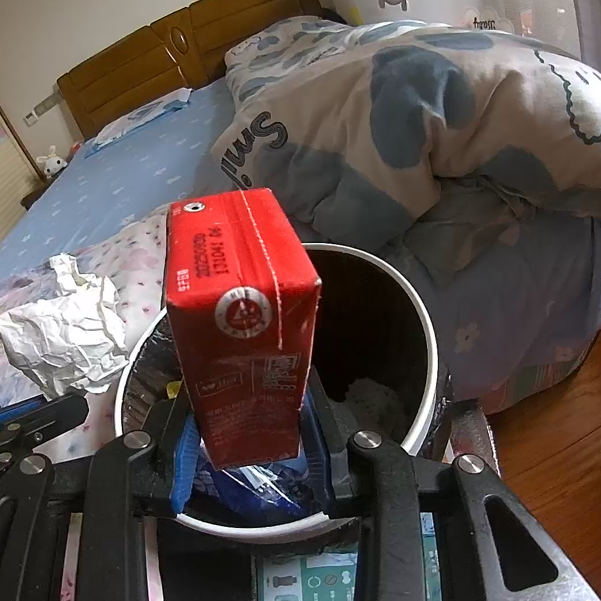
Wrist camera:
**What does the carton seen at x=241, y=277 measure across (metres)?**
0.030

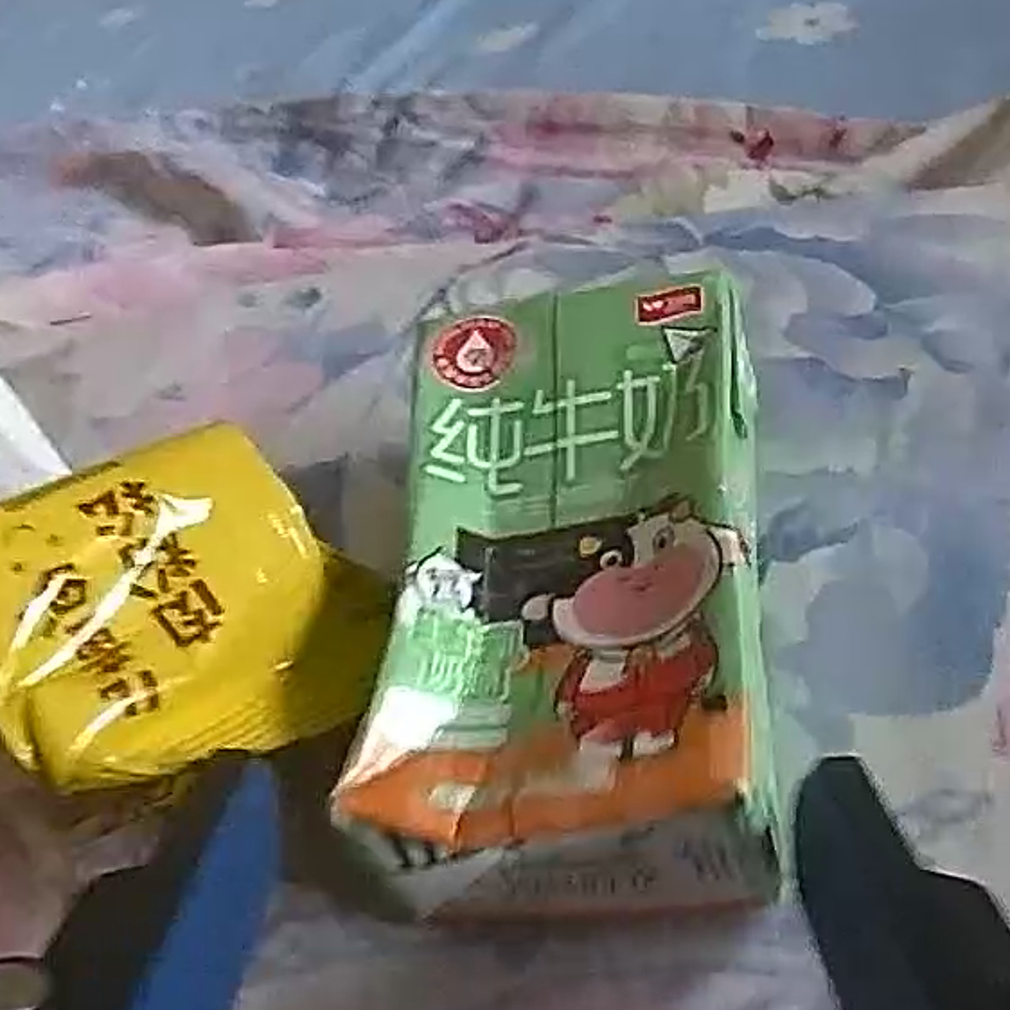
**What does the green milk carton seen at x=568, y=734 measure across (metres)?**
0.043

